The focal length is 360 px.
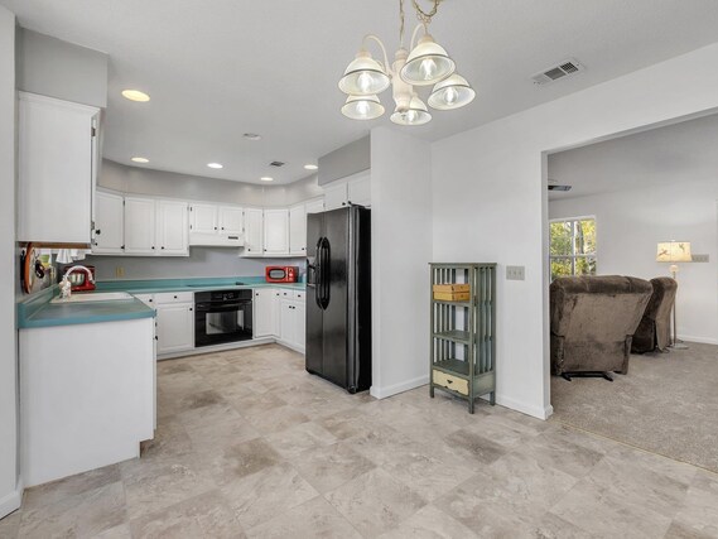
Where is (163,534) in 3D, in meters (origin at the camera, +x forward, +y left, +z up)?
(1.67, 0.89, -1.21)

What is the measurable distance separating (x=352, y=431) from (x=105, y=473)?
5.03ft

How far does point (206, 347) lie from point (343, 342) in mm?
2456

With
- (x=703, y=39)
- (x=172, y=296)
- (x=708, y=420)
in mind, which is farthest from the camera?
(x=172, y=296)

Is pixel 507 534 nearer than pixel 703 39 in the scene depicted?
Yes

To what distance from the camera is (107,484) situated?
6.78 ft

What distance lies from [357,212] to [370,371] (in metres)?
1.56

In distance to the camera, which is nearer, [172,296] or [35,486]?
[35,486]

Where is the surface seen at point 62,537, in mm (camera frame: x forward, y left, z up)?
(1665, 1337, -1209)

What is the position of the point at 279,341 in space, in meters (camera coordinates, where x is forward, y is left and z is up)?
(5.46, 1.20, -1.09)

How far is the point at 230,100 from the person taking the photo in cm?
285

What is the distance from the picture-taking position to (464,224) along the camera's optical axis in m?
3.44

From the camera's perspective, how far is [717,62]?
6.50ft

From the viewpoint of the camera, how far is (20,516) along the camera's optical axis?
1.80 metres

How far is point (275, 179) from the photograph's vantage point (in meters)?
5.55

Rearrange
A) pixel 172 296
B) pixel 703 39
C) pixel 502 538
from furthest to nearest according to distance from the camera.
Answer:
1. pixel 172 296
2. pixel 703 39
3. pixel 502 538

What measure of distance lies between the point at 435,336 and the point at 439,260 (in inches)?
32.2

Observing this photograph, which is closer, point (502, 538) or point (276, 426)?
point (502, 538)

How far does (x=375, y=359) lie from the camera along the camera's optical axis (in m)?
3.39

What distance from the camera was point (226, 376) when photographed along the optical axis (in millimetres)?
3990

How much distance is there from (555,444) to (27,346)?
3.26 meters

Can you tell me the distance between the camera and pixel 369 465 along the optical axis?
7.24 feet

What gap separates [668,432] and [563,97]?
8.54 feet
